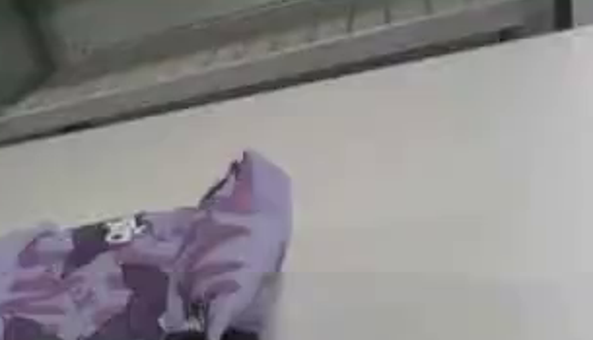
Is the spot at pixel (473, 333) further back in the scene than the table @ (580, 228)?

No.

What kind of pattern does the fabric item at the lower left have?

Irregular patches in shades of purple

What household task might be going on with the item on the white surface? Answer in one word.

Folding

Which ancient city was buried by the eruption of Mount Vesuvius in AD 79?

Pompeii

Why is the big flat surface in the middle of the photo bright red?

It isn't red; the surface is a plain whitish colour.

